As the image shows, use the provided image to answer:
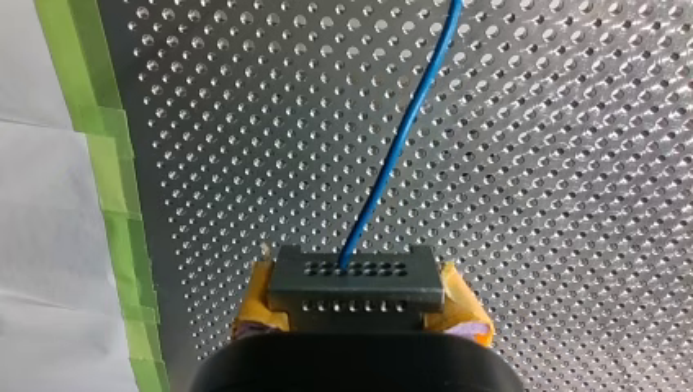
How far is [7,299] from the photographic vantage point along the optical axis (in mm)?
592

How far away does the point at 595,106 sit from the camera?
1.244 ft

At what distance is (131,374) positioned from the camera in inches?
24.57

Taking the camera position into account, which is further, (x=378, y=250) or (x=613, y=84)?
(x=378, y=250)

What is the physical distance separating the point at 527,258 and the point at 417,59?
21.8 centimetres

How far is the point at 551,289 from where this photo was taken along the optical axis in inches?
18.98

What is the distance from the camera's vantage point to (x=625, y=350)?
51.6 centimetres

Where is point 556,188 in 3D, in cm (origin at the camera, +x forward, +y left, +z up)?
(42.0, -17.7, 1.8)

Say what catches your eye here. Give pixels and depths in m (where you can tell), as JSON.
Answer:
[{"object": "connector", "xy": [355, 275]}, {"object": "perforated table", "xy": [571, 203], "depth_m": 0.427}]

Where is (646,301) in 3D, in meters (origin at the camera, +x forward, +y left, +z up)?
(0.478, -0.288, -0.089)

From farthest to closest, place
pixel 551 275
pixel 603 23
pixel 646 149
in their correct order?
pixel 551 275
pixel 646 149
pixel 603 23

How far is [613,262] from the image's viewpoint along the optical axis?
0.457 meters

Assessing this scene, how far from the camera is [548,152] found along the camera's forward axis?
404 millimetres

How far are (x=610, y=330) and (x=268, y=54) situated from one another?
42.7 centimetres

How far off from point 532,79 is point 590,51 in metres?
0.043

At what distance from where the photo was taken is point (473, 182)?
424mm

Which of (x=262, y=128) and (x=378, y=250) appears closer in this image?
(x=262, y=128)

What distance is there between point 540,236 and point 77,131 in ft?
1.390
